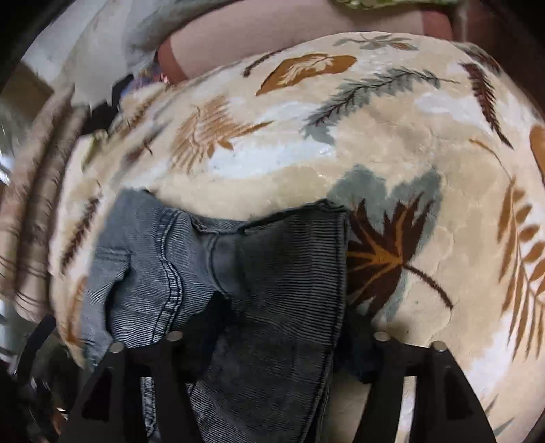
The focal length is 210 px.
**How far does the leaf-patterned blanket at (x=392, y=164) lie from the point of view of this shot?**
13.2 centimeters

